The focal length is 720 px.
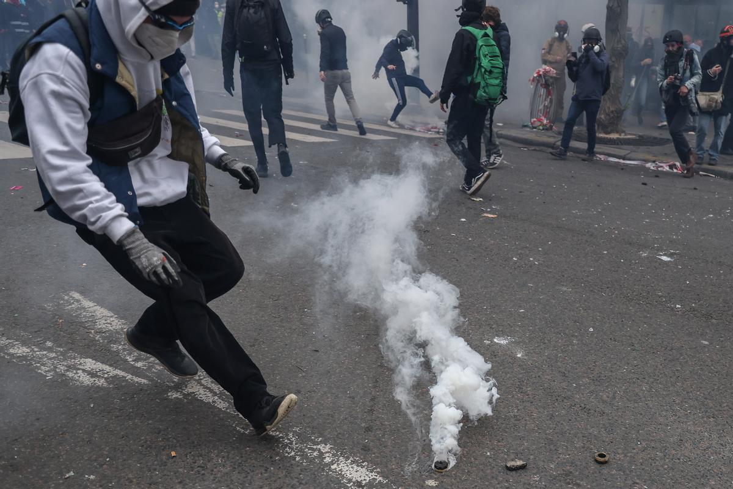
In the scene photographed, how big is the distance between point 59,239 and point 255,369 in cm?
319

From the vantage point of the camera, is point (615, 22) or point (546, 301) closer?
point (546, 301)

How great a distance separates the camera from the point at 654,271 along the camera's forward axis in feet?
16.6

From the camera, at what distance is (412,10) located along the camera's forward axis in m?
15.3

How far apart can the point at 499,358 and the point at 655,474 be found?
1053 millimetres

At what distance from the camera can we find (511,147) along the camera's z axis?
11070mm

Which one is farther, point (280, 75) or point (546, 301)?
point (280, 75)

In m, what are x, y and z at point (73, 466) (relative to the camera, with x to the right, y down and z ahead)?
(-1.06, 0.80, 2.60)

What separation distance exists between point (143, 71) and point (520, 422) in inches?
78.8

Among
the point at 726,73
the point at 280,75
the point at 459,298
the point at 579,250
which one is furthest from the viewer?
the point at 726,73

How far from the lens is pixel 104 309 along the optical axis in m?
4.06

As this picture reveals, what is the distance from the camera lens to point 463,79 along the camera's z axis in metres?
6.79

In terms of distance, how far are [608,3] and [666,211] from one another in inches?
225

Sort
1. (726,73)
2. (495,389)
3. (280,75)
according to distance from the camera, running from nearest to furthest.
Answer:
(495,389) → (280,75) → (726,73)

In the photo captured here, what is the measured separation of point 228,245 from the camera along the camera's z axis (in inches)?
114

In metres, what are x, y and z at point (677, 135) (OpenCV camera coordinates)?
(3.93, -1.38, 9.09)

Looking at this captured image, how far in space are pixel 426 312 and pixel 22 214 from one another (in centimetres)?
390

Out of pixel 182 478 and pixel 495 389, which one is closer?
pixel 182 478

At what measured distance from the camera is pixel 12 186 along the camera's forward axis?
22.0 feet

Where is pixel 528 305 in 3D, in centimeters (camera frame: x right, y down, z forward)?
(98, 37, 434)

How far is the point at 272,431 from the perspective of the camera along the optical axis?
2.86 metres

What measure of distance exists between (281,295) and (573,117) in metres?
6.74

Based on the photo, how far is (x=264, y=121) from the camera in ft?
42.1
